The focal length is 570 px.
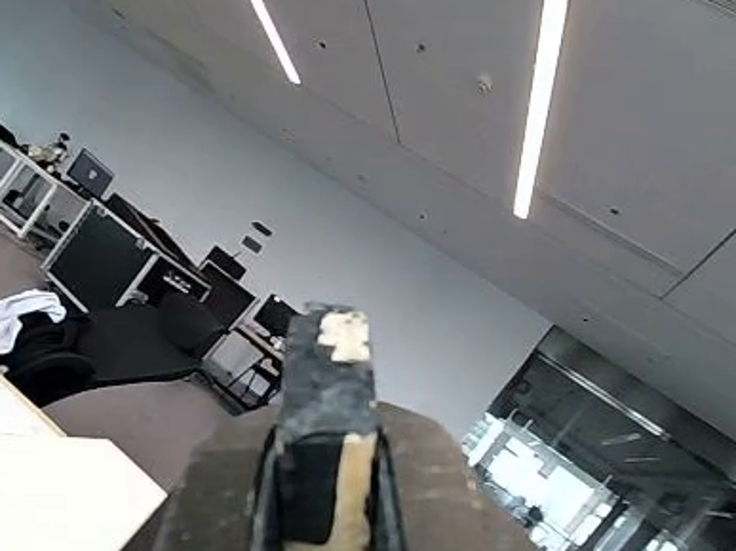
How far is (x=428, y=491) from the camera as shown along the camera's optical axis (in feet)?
0.213

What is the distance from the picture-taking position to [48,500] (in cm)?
52.6

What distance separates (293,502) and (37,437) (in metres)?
0.695

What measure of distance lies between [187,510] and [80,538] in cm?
55.6

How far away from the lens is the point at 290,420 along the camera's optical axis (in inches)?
2.98

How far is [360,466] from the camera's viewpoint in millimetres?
74

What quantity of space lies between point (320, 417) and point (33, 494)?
58.2 centimetres

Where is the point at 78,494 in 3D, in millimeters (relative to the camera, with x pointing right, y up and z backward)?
(-315, -237, -576)

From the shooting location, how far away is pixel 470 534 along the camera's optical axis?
5.8 centimetres

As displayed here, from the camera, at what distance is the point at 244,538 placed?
0.187 feet

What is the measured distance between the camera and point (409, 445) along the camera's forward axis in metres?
0.075

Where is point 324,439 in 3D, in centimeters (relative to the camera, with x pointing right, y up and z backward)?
(-0.6, -2.2, -7.3)

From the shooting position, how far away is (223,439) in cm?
7.5

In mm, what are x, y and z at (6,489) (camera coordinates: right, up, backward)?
(-342, -199, -496)

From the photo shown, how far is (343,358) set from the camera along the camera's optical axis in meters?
0.088

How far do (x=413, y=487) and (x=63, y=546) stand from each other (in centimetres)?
54.2
